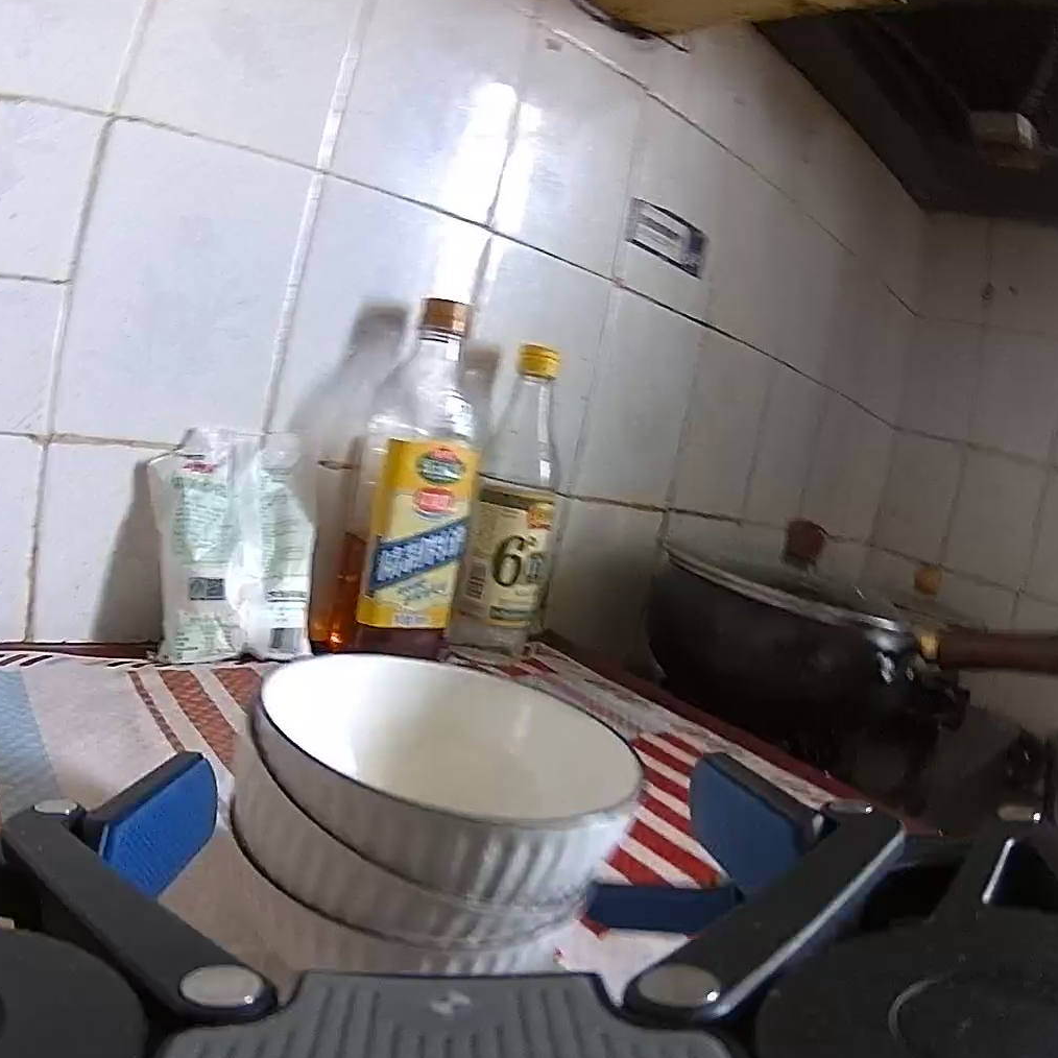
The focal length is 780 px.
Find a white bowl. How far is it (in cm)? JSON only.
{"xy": [479, 785], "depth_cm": 25.3}
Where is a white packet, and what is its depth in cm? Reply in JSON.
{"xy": [230, 498], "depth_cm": 49.3}
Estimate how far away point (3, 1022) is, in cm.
4.9
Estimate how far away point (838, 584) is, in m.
0.618
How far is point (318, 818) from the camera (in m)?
0.187
